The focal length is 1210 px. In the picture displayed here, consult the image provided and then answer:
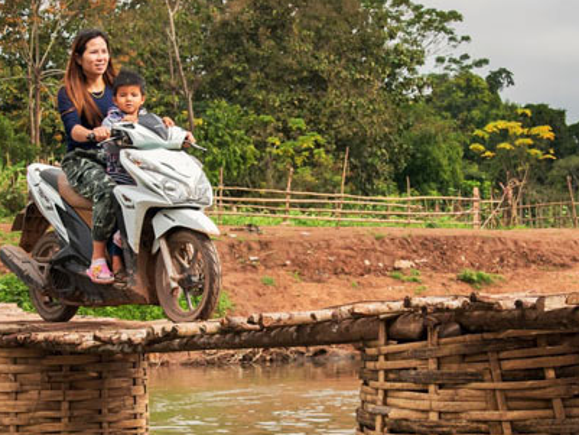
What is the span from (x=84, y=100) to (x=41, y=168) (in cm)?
86

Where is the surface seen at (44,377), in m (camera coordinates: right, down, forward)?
(-1.43, 0.94, 7.04)

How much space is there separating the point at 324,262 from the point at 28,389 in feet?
52.9

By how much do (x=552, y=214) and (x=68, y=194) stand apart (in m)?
25.6

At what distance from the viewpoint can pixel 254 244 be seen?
23143 mm

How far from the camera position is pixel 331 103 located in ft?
107

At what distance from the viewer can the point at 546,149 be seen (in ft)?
133

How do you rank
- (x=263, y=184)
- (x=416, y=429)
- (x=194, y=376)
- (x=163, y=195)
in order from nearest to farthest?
(x=416, y=429), (x=163, y=195), (x=194, y=376), (x=263, y=184)

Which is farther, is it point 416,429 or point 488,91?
point 488,91

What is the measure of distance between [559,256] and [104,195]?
62.2ft

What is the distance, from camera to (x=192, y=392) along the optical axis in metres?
17.1

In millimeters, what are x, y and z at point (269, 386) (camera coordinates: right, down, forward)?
(-297, 2482, 17766)

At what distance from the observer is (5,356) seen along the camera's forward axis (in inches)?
279

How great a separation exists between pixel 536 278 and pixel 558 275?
0.52 metres

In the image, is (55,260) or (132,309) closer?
(55,260)

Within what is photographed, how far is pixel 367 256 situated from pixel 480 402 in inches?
741

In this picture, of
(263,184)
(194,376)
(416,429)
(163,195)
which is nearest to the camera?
(416,429)

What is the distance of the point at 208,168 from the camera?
1112 inches

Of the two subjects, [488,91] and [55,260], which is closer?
[55,260]

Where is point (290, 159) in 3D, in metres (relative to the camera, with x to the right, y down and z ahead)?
(0.04, -1.45, 30.48)

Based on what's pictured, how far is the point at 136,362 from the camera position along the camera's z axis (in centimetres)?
746

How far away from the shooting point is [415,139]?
115ft

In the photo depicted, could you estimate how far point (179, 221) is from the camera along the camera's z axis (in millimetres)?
6779
